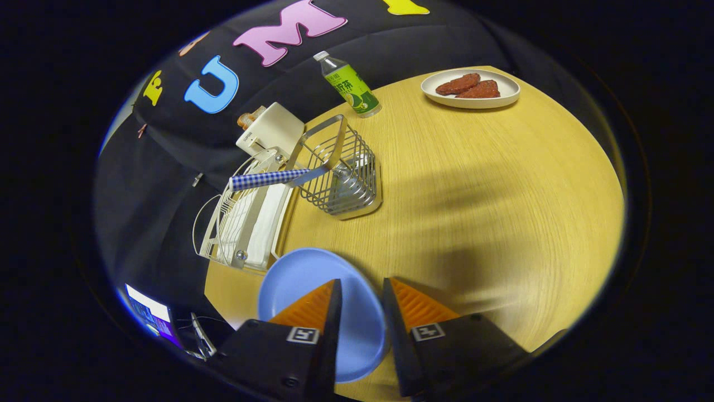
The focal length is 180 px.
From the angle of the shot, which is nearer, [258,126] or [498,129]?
[498,129]

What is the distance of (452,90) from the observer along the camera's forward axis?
0.784 ft

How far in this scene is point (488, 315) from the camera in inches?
3.85

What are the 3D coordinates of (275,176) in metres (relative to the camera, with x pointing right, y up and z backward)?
(-0.081, 0.034, -0.158)

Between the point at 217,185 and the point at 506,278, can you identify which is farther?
the point at 217,185

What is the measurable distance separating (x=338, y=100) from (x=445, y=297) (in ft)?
2.289

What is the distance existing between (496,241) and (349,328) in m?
0.167

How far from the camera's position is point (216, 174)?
83.6 cm

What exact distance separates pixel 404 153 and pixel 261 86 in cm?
64.2

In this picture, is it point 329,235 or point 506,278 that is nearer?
point 506,278

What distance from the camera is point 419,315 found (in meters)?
0.084

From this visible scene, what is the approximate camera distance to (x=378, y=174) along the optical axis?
235 millimetres

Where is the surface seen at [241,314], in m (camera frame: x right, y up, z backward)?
(-0.244, -0.247, -0.245)

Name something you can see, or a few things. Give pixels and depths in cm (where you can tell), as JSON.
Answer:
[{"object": "blue plate", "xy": [301, 279], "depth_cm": 20.6}, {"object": "wooden table", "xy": [502, 184], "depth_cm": 14.7}, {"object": "dish rack", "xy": [246, 223], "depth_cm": 22.5}, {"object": "wire basket", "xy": [341, 167]}]

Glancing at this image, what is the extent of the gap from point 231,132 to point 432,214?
0.920 m

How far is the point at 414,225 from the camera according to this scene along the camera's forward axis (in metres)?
0.183

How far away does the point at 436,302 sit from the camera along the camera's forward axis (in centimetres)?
9.5

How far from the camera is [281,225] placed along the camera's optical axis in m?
0.292
